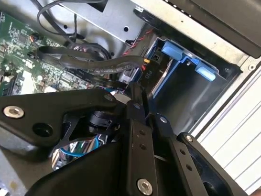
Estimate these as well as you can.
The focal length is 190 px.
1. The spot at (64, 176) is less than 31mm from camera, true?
No.
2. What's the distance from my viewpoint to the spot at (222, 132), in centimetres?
I'd say 33.9cm.
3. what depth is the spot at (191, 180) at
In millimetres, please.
The camera is 75mm from the spot at (191, 180).
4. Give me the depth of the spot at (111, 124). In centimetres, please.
Looks like 11.2cm.
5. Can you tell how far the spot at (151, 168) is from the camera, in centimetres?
Roughly 7.4cm.
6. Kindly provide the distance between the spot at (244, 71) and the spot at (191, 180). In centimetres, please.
I'd say 10.2cm.
